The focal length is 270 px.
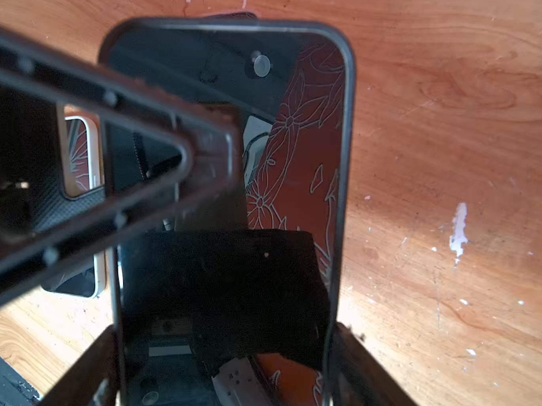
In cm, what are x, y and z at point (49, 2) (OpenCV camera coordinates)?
(-20.5, -17.5, 20.6)

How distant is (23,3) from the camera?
21.1 centimetres

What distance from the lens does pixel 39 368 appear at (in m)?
0.25

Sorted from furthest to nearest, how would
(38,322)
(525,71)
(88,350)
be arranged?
(38,322), (525,71), (88,350)

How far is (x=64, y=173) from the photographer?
0.09m

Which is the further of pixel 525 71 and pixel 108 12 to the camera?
pixel 108 12

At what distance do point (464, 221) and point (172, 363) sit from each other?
170mm

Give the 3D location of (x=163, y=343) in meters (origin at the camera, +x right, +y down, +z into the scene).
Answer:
(-0.036, 0.043, 0.086)

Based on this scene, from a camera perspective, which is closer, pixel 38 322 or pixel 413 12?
pixel 413 12

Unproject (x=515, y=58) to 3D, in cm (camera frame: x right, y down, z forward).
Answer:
(12.8, -7.3, 16.2)

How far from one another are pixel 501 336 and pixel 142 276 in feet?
0.65

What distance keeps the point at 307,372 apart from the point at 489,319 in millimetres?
136

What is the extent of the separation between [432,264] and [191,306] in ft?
0.50

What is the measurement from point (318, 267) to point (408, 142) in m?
0.12

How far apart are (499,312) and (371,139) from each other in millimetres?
113

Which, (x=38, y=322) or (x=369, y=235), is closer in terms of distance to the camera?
(x=369, y=235)

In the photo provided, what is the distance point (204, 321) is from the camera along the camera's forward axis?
0.287 ft

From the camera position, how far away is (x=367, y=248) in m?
0.18

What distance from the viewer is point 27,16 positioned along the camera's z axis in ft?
0.69

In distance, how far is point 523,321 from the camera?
176mm

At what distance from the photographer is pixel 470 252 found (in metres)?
0.18

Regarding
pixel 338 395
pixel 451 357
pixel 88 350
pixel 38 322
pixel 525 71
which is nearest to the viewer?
pixel 88 350

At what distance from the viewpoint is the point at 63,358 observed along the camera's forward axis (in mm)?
240
